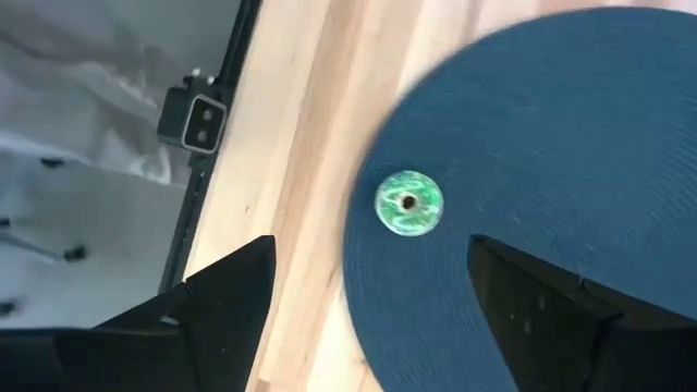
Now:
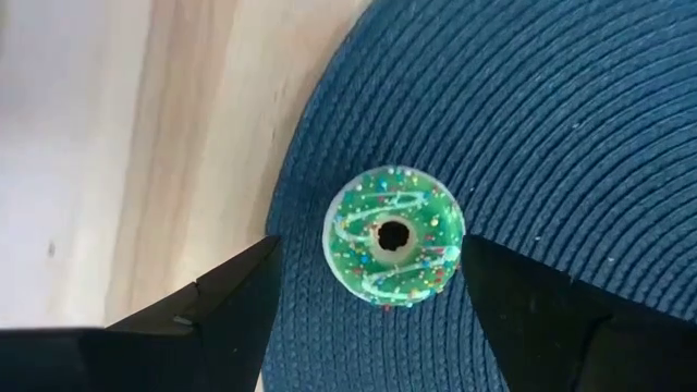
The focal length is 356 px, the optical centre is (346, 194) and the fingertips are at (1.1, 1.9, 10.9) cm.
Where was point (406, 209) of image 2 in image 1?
[414, 189]
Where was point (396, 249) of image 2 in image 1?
[410, 208]
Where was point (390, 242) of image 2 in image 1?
[408, 205]
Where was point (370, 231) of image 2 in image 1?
[398, 199]
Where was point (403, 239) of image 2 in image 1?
[413, 203]
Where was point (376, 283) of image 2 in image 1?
[399, 221]
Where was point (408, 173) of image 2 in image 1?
[415, 174]
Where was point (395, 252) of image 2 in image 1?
[410, 209]
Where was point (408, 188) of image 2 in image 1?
[415, 180]
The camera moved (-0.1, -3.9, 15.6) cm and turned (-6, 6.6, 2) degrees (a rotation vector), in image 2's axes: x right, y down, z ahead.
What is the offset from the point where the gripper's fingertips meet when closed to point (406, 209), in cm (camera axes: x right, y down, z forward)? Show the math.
In image 1: (414, 189)
Lens distortion: small
Without the rotation = (414, 189) rotated by (6, -6.6, -2) degrees = (372, 150)
Disparity in y = 150 − 209 = -59 px
Pixels from centre = 150 − 194 = -44 px
Depth = (focal length × move down − pixels from centre × move ahead) / disparity = (356 × (-3.9) − (-44) × 15.6) / (-59) = (-1388.4 − (-686.4)) / (-59) = -702 / (-59) = 11.9 cm
Right of the camera = (x − centre x) × depth / focal length = (406 − 346) × 11.9 / 356 = 2.0 cm
Down from the camera = (y − centre y) × depth / focal length = (209 − 194) × 11.9 / 356 = 0.5 cm
From the fingertips = (right, down, depth) − fingertips = (2.0, 0.5, 11.9) − (1.1, 1.9, 10.9) = (0.9, -1.4, 1.0) cm
If I closed now, would that point be between the fingertips? maybe
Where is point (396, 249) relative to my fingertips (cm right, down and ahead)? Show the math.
In image 1: (410, 208)
Lens distortion: small
Without the rotation = (410, 208) rotated by (6, -6.6, -2) degrees = (368, 169)
Disparity in y = 169 − 249 = -80 px
Pixels from centre = 169 − 194 = -25 px
Depth = (focal length × move down − pixels from centre × move ahead) / disparity = (356 × (-3.9) − (-25) × 15.6) / (-80) = (-1388.4 − (-390)) / (-80) = -998.4 / (-80) = 12.5 cm
Right of the camera = (x − centre x) × depth / focal length = (396 − 346) × 12.5 / 356 = 1.8 cm
Down from the camera = (y − centre y) × depth / focal length = (249 − 194) × 12.5 / 356 = 1.9 cm
From the fingertips = (right, down, depth) − fingertips = (1.8, 1.9, 12.5) − (1.1, 1.9, 10.9) = (0.7, 0.0, 1.6) cm
If I closed now, would that point be between the fingertips? maybe
